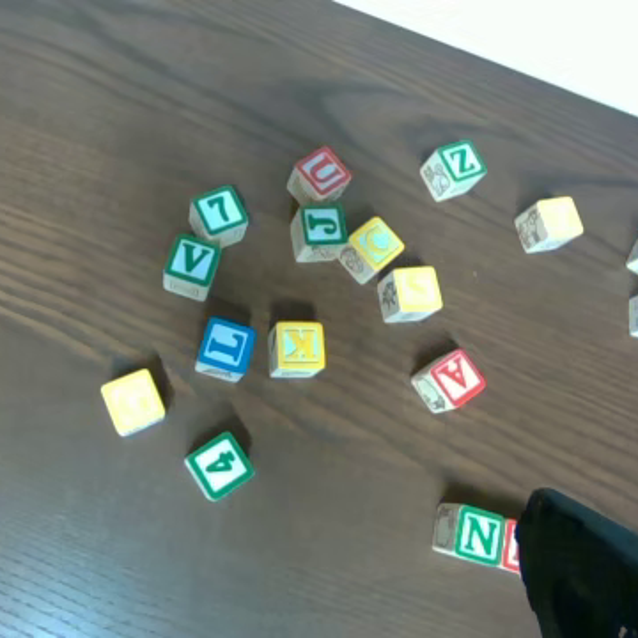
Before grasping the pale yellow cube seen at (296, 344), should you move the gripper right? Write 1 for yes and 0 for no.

1

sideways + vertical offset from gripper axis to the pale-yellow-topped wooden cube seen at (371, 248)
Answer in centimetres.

Right 9.1 cm; down 5.6 cm.

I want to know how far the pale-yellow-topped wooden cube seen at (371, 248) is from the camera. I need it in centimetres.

38.8 cm.

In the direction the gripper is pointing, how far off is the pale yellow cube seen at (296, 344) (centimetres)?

24.8 cm.

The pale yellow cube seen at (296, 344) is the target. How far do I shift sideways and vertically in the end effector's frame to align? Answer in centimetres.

Right 3.8 cm; down 10.2 cm.

